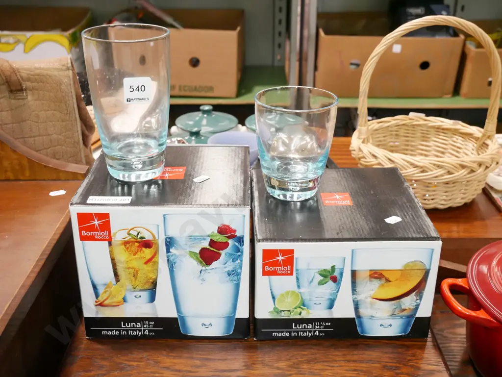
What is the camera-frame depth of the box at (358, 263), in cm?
65.7
